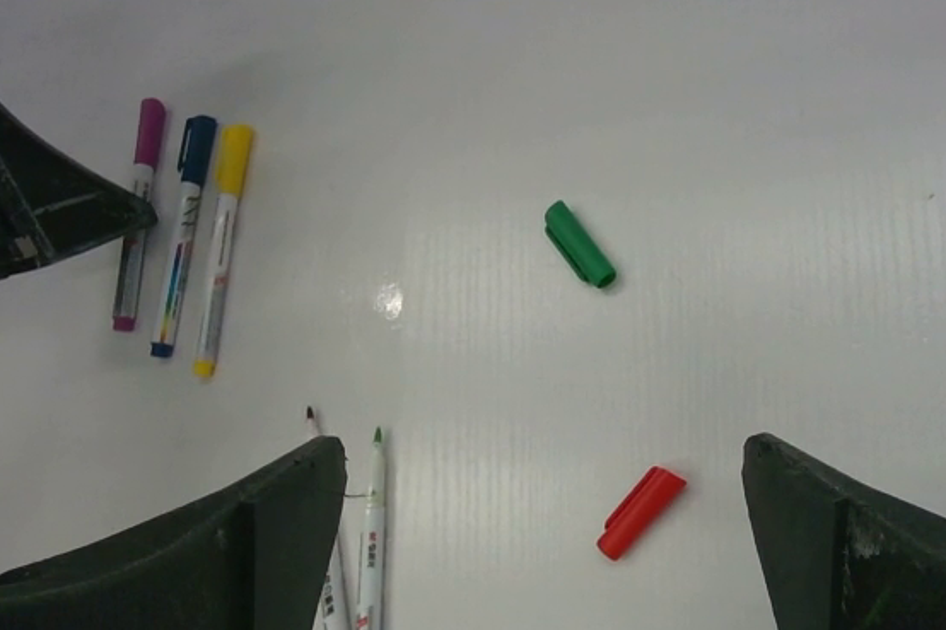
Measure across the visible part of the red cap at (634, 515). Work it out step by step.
Actual size ≈ 4.2 cm
Opposite edges: (602, 554), (673, 471)
Apparent size = √((673 - 602)² + (554 - 471)²) = 109 px
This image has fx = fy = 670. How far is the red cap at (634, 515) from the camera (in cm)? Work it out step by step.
Distance from the camera = focal length × actual size / apparent size = 670 × 4.2 / 109 = 25.8 cm
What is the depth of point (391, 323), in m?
0.318
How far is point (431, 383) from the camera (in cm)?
30.5
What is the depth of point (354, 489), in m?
0.304
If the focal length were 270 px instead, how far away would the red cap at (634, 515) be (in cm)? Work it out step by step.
Distance from the camera = focal length × actual size / apparent size = 270 × 4.2 / 109 = 10.4 cm
